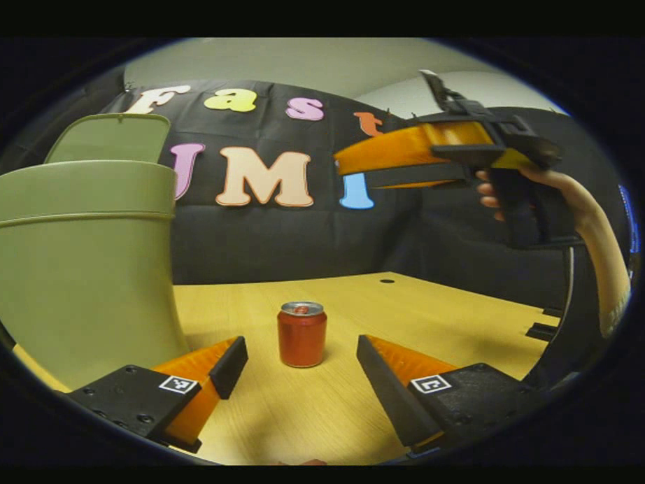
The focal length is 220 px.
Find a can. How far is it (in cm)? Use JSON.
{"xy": [301, 334], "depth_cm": 23.7}
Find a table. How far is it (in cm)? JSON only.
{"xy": [313, 413], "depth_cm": 16.5}
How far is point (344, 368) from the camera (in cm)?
24.9
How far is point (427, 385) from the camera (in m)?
0.064
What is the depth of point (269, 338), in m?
0.336
